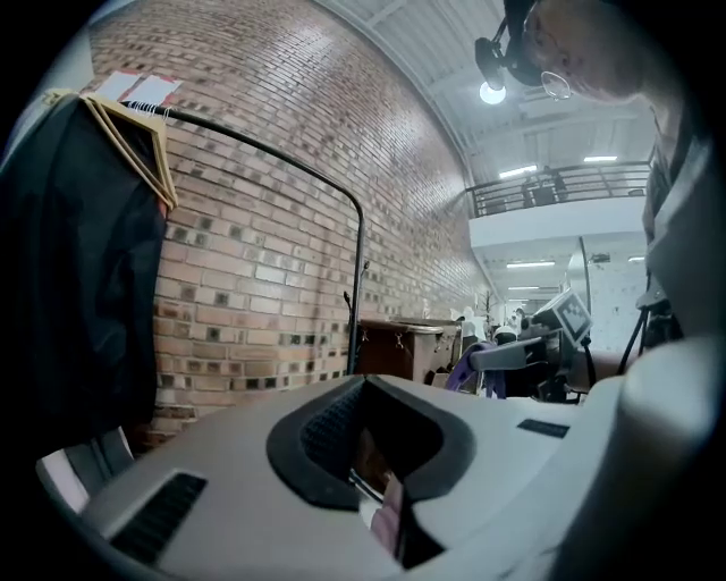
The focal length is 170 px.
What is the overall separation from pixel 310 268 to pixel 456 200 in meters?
3.081

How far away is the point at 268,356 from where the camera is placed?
60.0 centimetres

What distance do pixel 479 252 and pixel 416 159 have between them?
269.7 centimetres

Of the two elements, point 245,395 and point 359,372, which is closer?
point 245,395

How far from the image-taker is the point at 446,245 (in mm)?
2014

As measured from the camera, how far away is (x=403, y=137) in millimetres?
1433

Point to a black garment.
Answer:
[79, 261]

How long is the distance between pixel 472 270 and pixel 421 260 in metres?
2.388

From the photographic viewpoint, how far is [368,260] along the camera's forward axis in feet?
3.288

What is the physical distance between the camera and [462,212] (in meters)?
2.846

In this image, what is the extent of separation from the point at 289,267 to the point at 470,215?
4.194 meters

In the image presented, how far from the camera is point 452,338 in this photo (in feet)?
2.403

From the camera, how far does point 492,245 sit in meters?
2.967

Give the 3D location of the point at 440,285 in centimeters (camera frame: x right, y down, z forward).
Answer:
(85.5, -5.2, 181.4)

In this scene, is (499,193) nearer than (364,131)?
No

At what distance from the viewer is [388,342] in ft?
2.331

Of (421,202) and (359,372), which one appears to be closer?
(359,372)

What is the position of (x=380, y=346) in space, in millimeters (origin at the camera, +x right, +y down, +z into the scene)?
(74, 253, 740)
